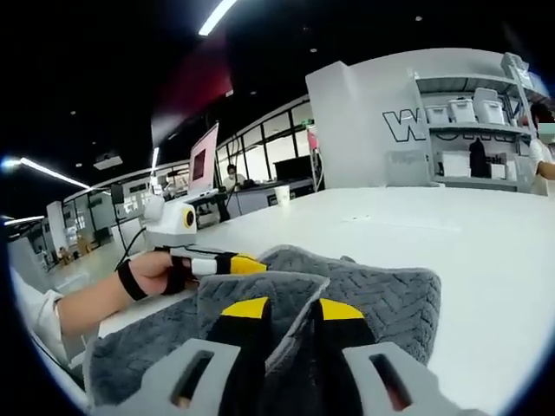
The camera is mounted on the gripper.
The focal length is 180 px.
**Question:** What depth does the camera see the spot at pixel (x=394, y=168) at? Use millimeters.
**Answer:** 1669 millimeters.

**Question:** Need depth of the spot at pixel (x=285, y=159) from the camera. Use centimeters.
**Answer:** 421.3 centimeters.

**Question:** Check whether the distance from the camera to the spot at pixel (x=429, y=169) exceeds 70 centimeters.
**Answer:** Yep.

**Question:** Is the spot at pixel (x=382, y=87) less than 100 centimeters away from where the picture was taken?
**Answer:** Nope.

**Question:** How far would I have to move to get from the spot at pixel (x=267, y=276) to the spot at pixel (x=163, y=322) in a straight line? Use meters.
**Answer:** 0.148 meters.

